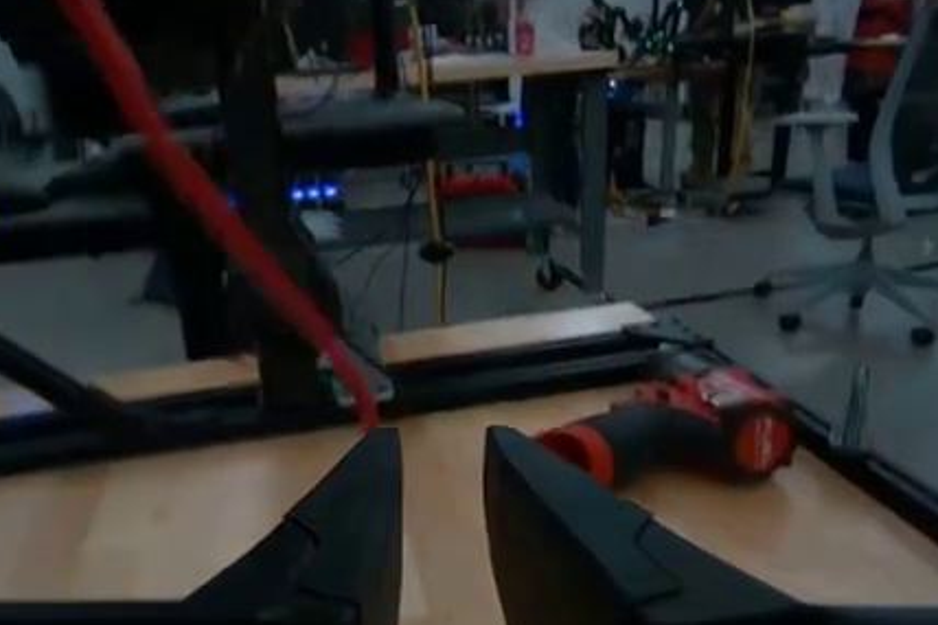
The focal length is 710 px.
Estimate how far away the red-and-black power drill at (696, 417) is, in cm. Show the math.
Physical size: about 14.8 cm
Endpoints: (561, 426), (791, 412)
Size in the image = sqrt((791 - 561)^2 + (426 - 412)^2) = 230 px
Depth = focal length * physical size / size in the image = 710 * 14.8 / 230 = 45.7 cm
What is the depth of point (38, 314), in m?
3.33
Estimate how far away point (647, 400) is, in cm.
51.4
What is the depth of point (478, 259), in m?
3.49
